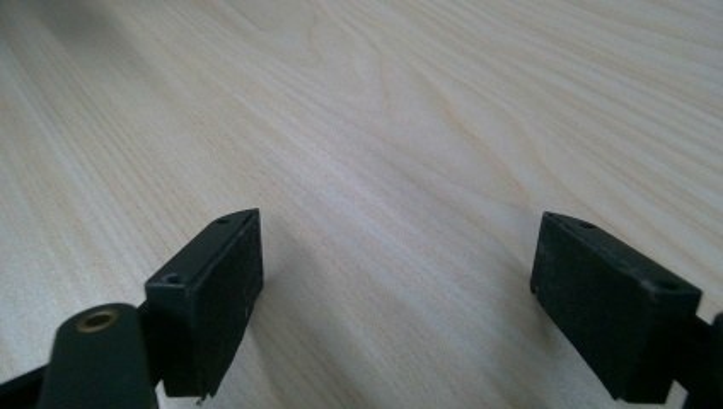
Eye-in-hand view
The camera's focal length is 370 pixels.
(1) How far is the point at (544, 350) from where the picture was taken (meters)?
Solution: 0.096 m
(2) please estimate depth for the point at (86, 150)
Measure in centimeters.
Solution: 12.9 cm
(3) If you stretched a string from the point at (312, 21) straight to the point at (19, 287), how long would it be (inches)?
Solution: 5.6 in
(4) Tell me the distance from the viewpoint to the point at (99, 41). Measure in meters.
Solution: 0.157 m
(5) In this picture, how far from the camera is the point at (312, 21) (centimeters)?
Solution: 16.2 cm
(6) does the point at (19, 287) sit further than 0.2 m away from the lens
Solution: nope
